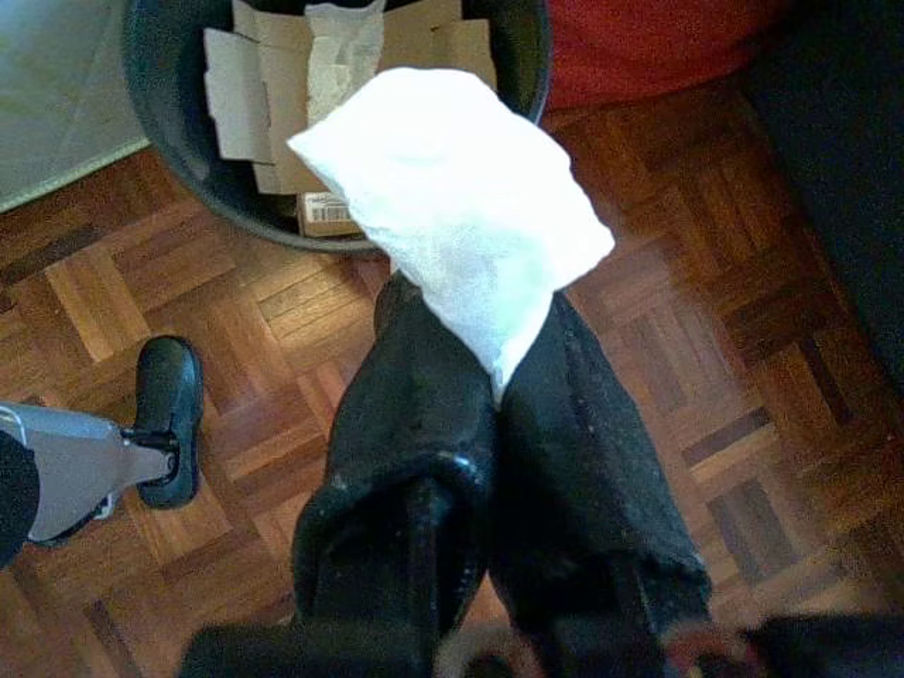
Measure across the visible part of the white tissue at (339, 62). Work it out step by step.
True span: about 6.2 cm
Edges: (308, 63), (377, 61)
Span in pixels = sqrt((377 - 308)^2 + (63 - 61)^2) = 69 px
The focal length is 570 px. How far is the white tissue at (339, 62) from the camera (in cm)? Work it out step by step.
Distance = focal length * true span / span in pixels = 570 * 6.2 / 69 = 51.2 cm
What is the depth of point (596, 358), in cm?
6.7
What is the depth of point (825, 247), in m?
0.690
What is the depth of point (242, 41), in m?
0.483
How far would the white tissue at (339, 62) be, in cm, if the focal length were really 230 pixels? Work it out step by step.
Distance = focal length * true span / span in pixels = 230 * 6.2 / 69 = 20.7 cm
